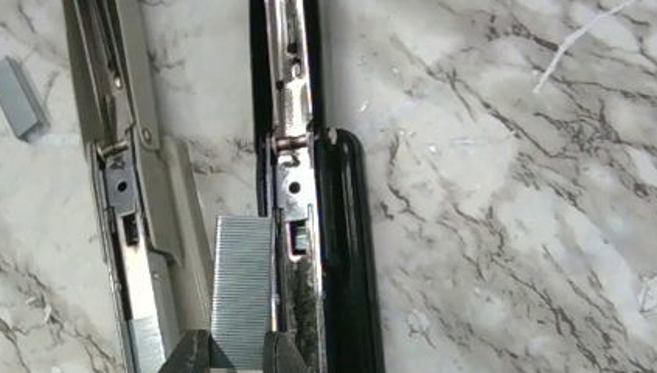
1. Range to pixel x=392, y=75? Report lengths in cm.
24.1 cm.
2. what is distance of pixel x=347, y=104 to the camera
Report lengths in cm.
24.2 cm.
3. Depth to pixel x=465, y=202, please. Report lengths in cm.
22.4 cm.
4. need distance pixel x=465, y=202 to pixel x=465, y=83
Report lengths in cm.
4.1 cm.
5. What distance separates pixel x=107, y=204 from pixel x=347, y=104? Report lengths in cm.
9.0 cm.
